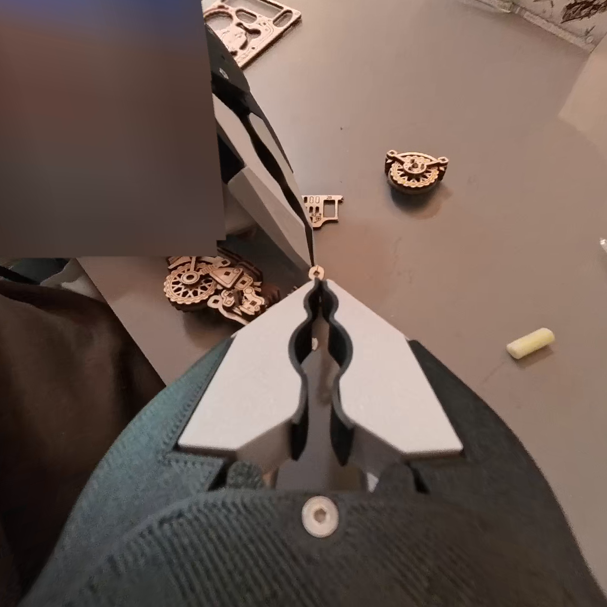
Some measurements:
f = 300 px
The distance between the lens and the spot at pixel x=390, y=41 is 29 centimeters.
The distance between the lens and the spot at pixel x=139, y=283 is 22 centimeters.
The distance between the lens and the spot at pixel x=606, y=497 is 15 centimeters.
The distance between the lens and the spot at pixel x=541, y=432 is 16 centimeters.
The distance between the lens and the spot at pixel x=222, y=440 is 7 centimeters.
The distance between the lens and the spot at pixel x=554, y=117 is 24 centimeters.
